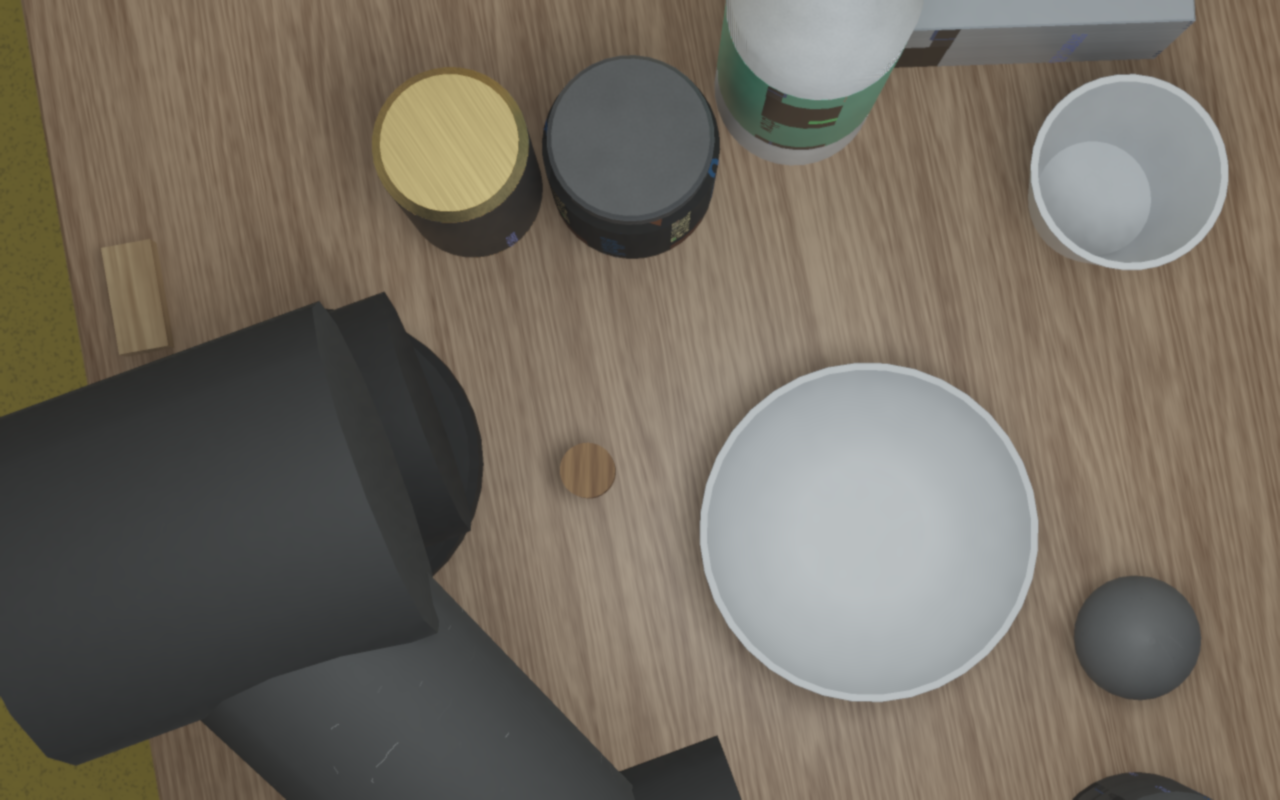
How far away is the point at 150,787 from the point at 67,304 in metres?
0.400

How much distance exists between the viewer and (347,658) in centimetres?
60.6

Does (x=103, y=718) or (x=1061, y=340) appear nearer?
(x=103, y=718)

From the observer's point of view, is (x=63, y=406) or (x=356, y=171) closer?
(x=63, y=406)

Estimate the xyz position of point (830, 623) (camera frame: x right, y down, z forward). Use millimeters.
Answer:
(89, 105, 948)

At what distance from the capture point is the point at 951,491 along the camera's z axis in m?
0.951

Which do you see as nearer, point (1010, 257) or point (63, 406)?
point (63, 406)

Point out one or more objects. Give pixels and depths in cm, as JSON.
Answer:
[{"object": "cylinder", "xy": [587, 470], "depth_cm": 93.0}, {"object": "can", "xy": [459, 161], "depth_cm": 84.6}]

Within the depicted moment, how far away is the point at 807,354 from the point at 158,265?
12.27 inches

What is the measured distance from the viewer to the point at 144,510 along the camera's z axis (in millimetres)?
570

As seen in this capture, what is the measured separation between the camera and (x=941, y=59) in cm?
95.6

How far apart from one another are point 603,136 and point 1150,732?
381 mm

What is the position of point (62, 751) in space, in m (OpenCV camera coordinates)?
(-0.170, 0.103, 0.594)

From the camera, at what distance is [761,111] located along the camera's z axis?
87.2 cm

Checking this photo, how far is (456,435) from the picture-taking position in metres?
0.926

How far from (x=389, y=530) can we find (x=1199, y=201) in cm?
46.9

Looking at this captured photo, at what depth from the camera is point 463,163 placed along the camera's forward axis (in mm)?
846

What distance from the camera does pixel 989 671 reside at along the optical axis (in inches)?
37.54
